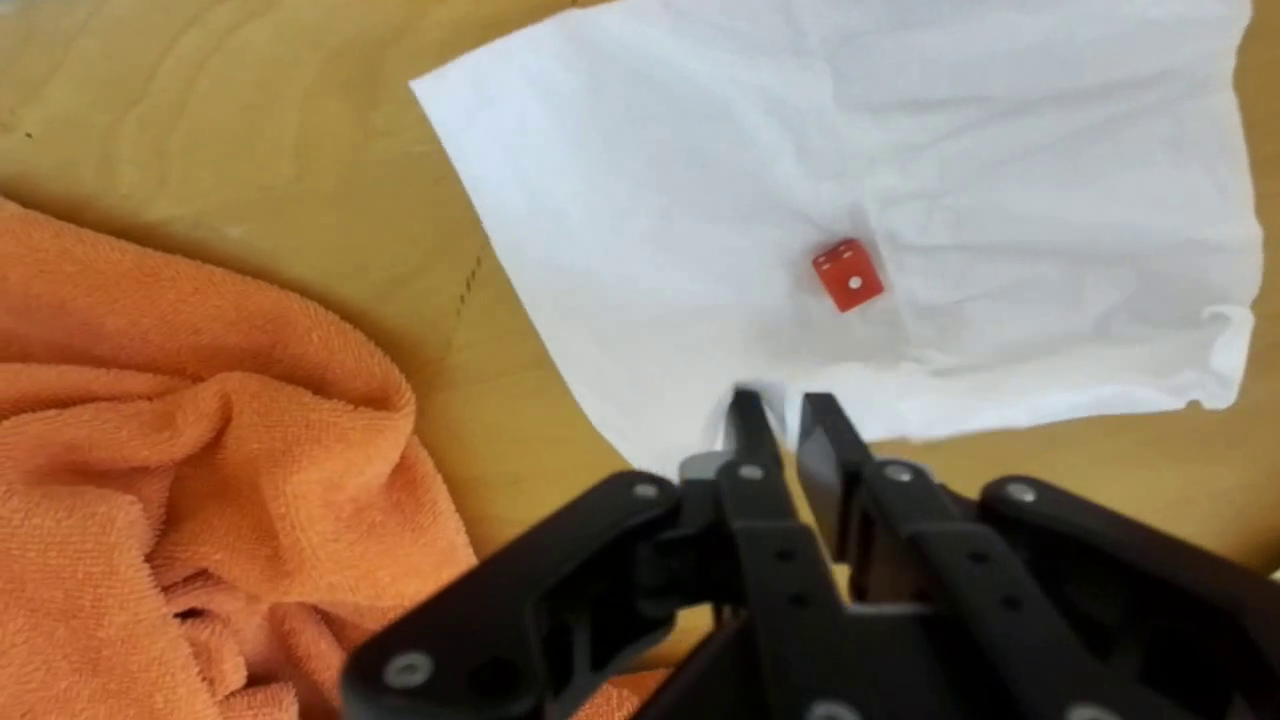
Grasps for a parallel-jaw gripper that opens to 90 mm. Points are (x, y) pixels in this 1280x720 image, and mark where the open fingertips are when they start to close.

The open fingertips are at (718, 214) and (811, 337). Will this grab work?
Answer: No

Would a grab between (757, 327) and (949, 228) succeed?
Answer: Yes

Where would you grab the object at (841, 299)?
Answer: [[788, 299], [905, 243]]

